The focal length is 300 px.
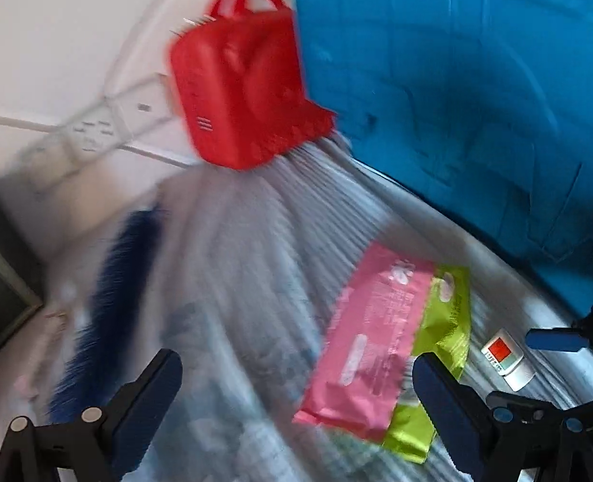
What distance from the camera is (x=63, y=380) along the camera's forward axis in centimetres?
17.8

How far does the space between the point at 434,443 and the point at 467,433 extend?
13.8 centimetres

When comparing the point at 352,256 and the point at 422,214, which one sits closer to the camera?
the point at 352,256

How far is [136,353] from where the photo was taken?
0.745ft

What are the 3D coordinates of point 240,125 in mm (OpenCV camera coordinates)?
(-71, -150, 357)

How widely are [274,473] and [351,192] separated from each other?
314mm

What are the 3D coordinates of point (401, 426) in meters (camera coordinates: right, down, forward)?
(0.071, 0.122, 0.159)

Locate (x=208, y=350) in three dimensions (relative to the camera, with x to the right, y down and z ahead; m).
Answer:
(-0.075, 0.091, 0.229)

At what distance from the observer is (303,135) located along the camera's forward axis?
0.433m

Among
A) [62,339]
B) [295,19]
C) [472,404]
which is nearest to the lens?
[472,404]

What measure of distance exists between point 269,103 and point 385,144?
15.9 centimetres

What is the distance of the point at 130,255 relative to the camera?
303 millimetres

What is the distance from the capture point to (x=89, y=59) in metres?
0.276

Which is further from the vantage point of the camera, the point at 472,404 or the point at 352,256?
the point at 352,256

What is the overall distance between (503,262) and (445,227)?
77 millimetres

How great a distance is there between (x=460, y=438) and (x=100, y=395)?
0.260 metres

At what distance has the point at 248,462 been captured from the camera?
0.161m

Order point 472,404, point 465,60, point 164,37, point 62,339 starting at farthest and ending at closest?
point 164,37 → point 62,339 → point 465,60 → point 472,404

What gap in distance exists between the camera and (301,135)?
431 millimetres

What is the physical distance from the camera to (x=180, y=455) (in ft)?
0.537

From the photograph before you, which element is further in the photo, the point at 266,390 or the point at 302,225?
the point at 302,225

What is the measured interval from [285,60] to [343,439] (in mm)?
405

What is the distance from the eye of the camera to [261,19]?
29.4cm
